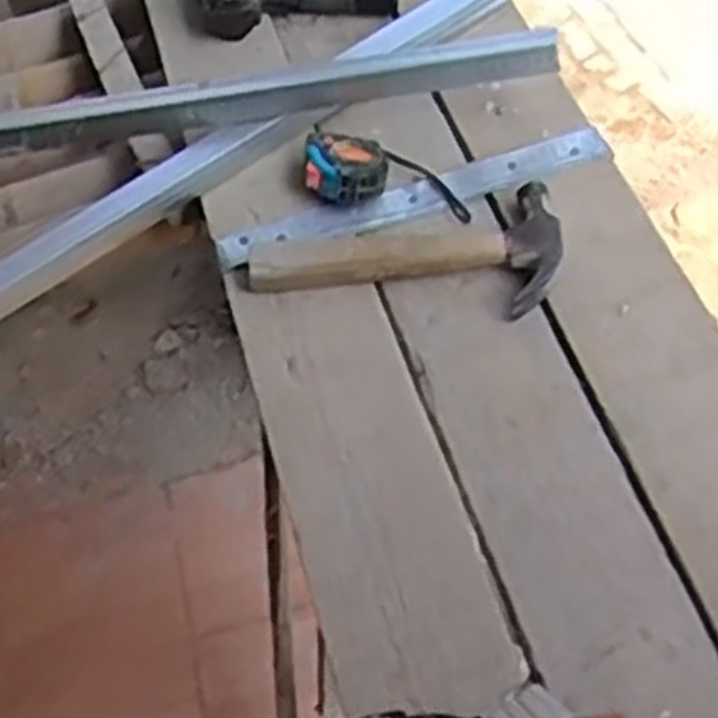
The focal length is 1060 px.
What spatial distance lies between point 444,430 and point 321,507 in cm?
10.8

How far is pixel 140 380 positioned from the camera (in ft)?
8.36

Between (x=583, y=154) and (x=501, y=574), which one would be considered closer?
(x=501, y=574)

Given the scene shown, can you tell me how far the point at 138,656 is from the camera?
93.03 inches

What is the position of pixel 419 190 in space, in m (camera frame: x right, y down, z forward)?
(0.052, -0.145, 0.904)

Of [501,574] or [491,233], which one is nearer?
[501,574]

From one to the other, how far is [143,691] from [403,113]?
1711 mm

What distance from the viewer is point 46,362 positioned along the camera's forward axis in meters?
2.66

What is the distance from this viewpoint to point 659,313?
2.611ft

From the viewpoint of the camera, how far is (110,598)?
2437 millimetres

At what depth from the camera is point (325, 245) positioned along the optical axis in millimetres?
850

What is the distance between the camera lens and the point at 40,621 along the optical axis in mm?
2400

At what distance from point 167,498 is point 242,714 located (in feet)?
1.79

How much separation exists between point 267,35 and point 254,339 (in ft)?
1.20

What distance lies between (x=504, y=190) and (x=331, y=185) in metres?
0.14

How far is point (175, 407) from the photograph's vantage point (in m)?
2.55

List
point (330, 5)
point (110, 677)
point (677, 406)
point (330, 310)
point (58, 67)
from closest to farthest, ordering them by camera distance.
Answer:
point (677, 406), point (330, 310), point (330, 5), point (58, 67), point (110, 677)

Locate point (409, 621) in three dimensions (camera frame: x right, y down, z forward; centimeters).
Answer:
(3.3, 16.8, 70.5)

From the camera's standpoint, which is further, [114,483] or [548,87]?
[114,483]

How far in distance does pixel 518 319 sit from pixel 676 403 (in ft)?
0.44

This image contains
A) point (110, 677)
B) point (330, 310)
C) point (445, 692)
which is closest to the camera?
point (445, 692)

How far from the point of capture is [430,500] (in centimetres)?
75.0

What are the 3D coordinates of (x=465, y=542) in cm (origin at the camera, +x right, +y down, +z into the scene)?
(7.3, 12.4, 73.4)
